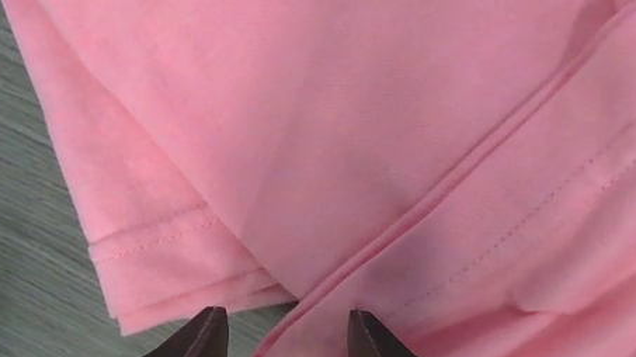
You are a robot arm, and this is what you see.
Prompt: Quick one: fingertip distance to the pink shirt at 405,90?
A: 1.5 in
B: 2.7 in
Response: B

